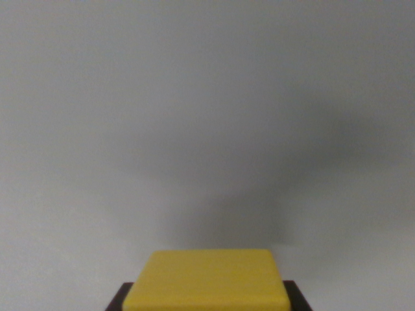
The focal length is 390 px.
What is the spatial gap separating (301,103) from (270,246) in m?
0.064

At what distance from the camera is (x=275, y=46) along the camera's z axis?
16.6 centimetres

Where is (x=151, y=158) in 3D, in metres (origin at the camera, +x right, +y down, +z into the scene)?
(-0.026, -0.001, 0.174)

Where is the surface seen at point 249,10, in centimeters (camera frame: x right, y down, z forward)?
(1.6, -6.2, 16.5)

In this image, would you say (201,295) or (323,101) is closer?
(201,295)

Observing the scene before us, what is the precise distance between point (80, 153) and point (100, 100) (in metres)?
0.025

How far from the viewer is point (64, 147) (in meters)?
0.176

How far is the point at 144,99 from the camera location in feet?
0.562

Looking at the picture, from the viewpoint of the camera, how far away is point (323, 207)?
0.173 metres

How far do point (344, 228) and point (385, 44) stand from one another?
7.9 cm

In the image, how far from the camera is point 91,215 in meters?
0.179

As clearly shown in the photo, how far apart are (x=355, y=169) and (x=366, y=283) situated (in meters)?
0.051

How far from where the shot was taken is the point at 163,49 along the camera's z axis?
0.168 metres

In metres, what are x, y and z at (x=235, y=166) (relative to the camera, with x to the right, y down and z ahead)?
(0.011, 0.003, 0.173)

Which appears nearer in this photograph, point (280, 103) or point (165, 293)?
point (165, 293)

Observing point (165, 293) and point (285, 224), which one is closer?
point (165, 293)

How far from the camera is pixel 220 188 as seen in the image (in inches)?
6.87

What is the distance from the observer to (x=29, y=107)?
174 millimetres

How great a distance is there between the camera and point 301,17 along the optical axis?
0.164 m

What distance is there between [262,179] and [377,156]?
0.162ft

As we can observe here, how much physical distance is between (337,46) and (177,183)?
0.089m
